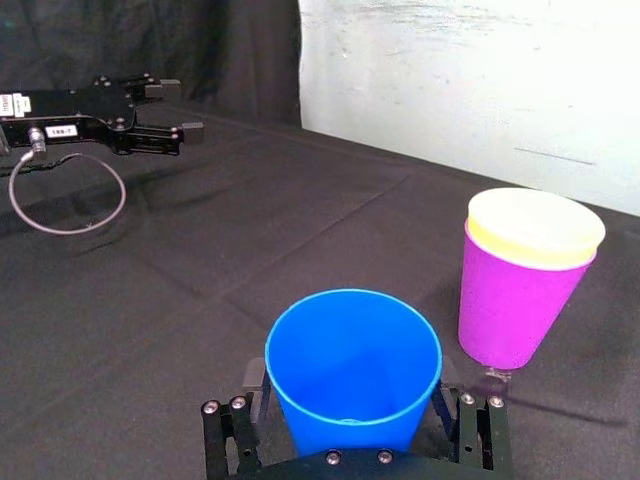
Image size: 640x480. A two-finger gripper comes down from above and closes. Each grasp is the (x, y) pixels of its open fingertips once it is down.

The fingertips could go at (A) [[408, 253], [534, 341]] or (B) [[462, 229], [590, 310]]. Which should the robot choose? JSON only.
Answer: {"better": "B", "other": "slips"}

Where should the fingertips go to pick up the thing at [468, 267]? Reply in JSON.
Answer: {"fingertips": [[442, 242], [608, 287]]}

